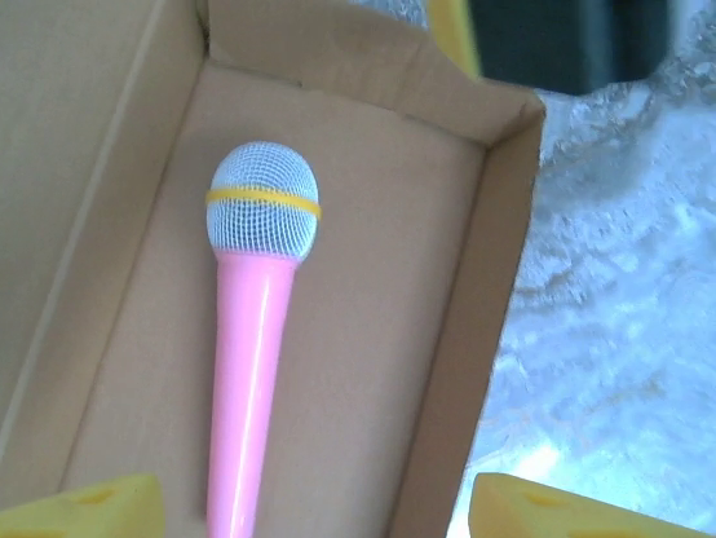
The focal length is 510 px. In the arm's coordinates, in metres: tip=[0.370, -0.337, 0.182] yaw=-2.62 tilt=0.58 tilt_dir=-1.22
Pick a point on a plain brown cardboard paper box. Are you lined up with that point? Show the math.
Plain brown cardboard paper box: at (456, 323)
Where the gripper would land: (279, 420)
Error right in the image ≈ 0.087 m
Error up in the image ≈ 0.048 m
Image right, in the arm's axes = (cos(yaw), sin(yaw)) = (cos(-2.62), sin(-2.62)) = (-0.867, -0.498)
Image up, in the arm's axes = (-sin(yaw), cos(yaw)) = (0.498, -0.867)
Move = error right · image right + error up · image up = 0.087 · (-0.867, -0.498) + 0.048 · (0.498, -0.867) = (-0.052, -0.085) m
Goal = tip + move = (0.370, -0.337) + (-0.052, -0.085) = (0.318, -0.422) m
Distance to move = √((-0.052)² + (-0.085)²) = 0.100 m
Lined up (within 0.02 m)? 0.100 ≥ 0.02, so no
